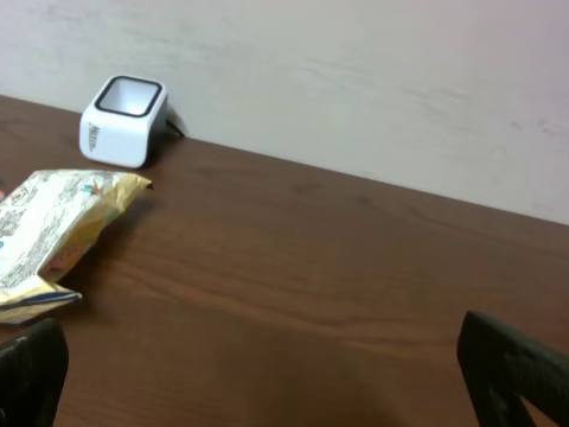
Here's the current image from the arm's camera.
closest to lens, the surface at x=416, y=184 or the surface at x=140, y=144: The surface at x=140, y=144.
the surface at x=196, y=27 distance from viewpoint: 53.6 centimeters.
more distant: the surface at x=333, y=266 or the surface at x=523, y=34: The surface at x=523, y=34.
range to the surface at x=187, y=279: 34.2 centimeters.
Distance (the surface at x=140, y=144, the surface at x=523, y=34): 51.3 centimeters.
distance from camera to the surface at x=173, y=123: 60.8 centimeters.
